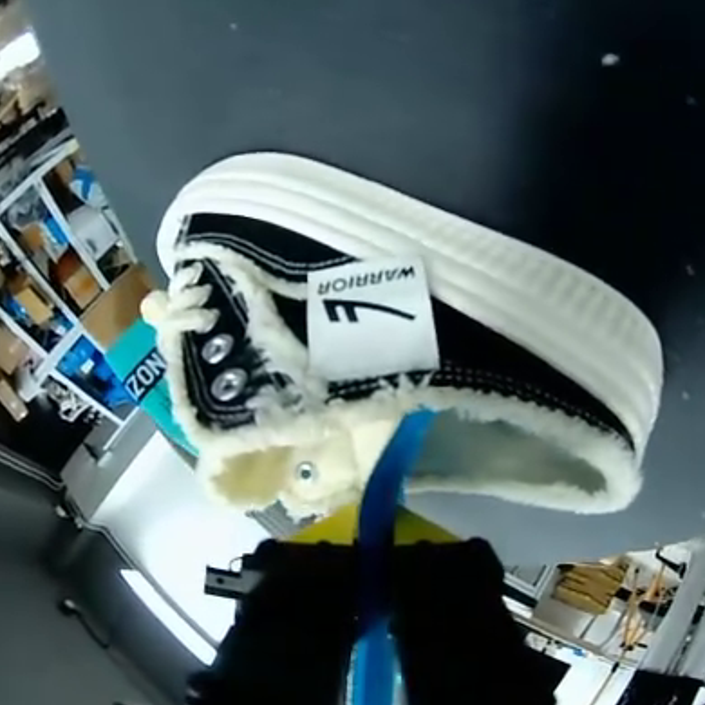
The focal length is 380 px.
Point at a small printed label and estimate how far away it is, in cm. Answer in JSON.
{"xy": [369, 306], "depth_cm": 10.9}
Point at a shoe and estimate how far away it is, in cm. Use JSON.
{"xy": [534, 364], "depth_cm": 10.0}
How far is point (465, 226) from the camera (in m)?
0.117
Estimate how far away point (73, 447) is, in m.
3.152
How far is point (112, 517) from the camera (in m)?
3.069
